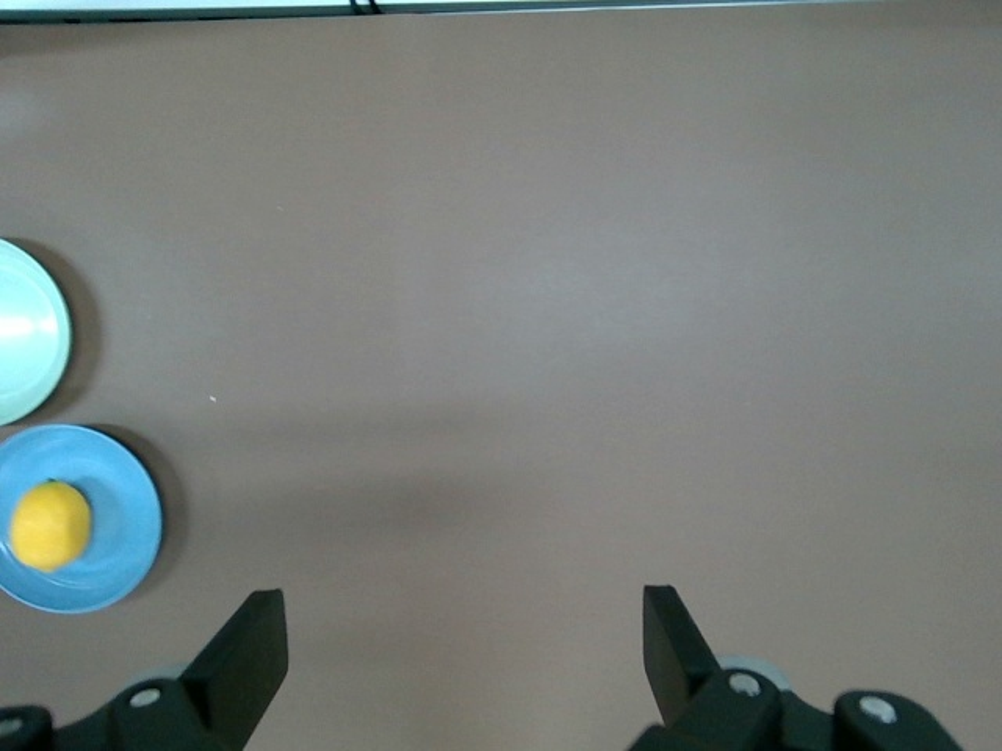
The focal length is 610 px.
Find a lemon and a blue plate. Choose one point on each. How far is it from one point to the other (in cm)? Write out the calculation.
Lemon: pixel (49, 523), depth ≈ 58.4 cm
Blue plate: pixel (121, 548), depth ≈ 63.8 cm
Gap across the image ≈ 5.3 cm
Depth gap = 63.8 − 58.4 = 5.4 cm
Distance = √(gap across the image² + depth gap²) = √(5.3² + 5.4²) = 7.6 cm
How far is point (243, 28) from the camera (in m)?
0.609
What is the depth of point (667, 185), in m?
0.614
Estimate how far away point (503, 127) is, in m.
0.612
